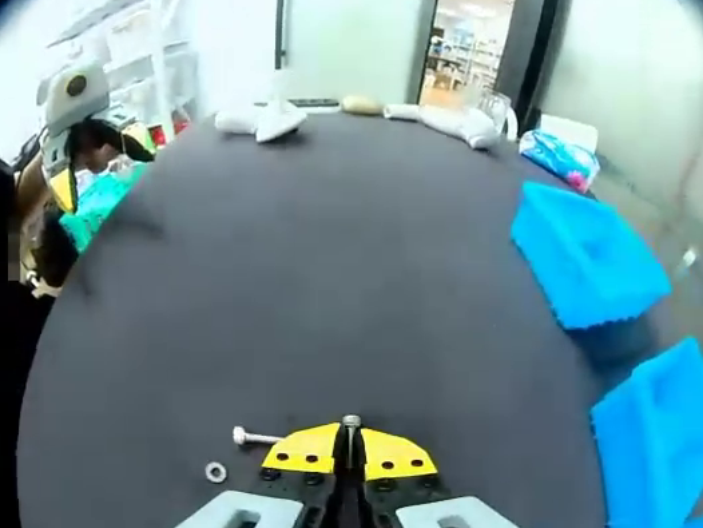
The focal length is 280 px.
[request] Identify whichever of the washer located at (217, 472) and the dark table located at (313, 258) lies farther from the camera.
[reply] The dark table
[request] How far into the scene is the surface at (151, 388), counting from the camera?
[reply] Approximately 11.4 centimetres
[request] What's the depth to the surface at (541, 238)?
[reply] Approximately 18.7 centimetres
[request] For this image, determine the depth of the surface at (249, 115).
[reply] Approximately 31.9 centimetres
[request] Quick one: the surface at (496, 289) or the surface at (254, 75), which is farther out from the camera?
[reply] The surface at (254, 75)
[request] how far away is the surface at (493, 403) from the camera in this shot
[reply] Approximately 12.4 centimetres
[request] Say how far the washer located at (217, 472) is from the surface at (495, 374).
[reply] Approximately 15.3 centimetres
